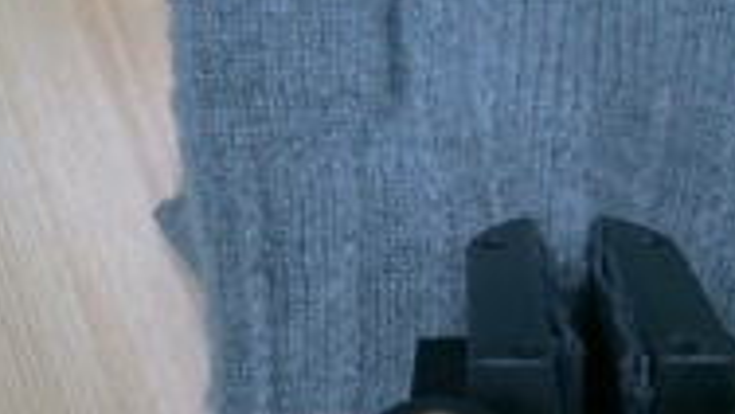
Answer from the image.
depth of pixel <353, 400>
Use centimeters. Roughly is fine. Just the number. 11
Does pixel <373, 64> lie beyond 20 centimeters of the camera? No
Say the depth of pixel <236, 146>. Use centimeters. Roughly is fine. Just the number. 11
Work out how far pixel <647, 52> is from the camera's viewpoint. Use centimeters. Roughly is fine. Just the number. 11
